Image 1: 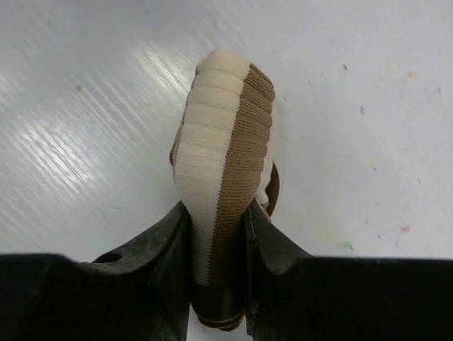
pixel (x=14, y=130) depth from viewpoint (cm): 15
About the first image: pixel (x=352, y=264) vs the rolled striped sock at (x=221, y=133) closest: pixel (x=352, y=264)
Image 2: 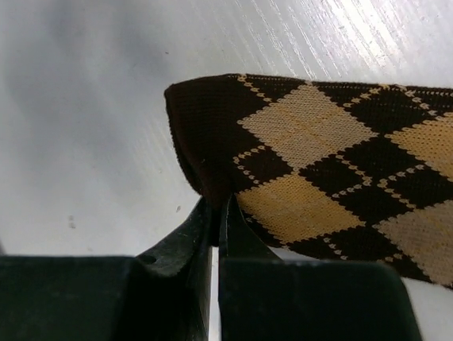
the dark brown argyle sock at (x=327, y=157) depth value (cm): 12
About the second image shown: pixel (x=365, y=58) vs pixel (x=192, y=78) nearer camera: pixel (x=365, y=58)
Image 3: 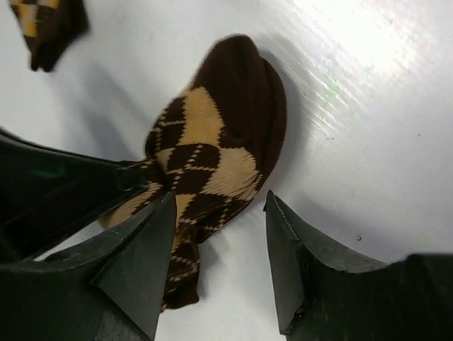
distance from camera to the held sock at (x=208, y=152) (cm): 18
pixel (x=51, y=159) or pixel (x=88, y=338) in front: pixel (x=88, y=338)
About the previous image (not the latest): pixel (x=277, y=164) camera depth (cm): 13
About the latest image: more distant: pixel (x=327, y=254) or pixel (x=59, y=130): pixel (x=59, y=130)
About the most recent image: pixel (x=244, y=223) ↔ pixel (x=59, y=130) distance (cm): 19
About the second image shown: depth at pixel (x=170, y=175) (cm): 16
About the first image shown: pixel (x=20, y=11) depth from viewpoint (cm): 15
